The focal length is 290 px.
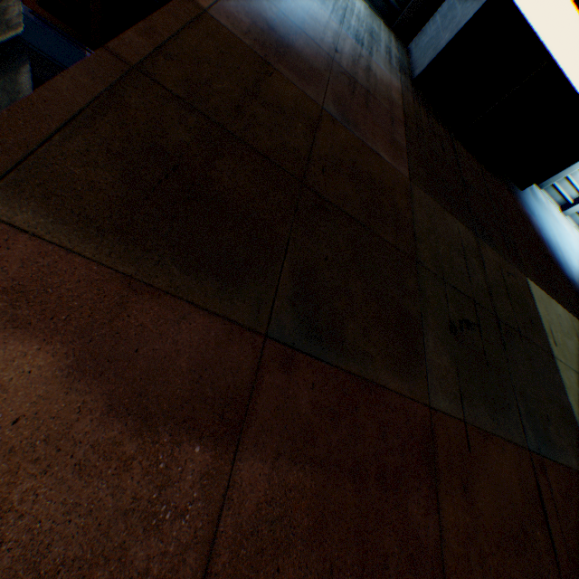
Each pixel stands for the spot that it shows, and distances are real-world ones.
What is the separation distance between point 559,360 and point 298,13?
646 centimetres

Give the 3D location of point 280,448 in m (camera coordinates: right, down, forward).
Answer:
(-0.05, 0.85, 1.54)

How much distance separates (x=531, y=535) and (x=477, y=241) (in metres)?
3.59

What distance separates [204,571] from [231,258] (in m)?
1.51

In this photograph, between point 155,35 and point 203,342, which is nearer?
point 203,342

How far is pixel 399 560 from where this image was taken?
165cm

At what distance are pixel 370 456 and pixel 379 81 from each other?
5801 mm

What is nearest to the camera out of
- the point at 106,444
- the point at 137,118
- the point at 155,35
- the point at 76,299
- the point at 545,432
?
the point at 106,444

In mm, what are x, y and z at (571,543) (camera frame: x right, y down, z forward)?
(2540, 2287, 2609)

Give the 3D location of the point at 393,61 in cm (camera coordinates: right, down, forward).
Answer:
(224, -490, 621)

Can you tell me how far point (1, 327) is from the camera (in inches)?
44.9

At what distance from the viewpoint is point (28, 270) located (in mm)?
1263

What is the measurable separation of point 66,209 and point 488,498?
3443 mm

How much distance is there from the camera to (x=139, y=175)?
1.75 meters

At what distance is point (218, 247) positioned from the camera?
185cm

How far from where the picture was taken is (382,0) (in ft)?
23.5

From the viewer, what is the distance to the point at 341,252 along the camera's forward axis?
8.24ft

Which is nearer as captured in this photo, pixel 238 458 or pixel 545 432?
pixel 238 458

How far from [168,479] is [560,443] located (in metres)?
4.21

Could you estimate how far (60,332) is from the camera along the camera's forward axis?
1233 mm

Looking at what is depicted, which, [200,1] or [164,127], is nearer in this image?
[164,127]

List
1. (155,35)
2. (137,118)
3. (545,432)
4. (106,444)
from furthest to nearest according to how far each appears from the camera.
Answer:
(545,432) > (155,35) > (137,118) > (106,444)

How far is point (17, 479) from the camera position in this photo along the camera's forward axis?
1005mm
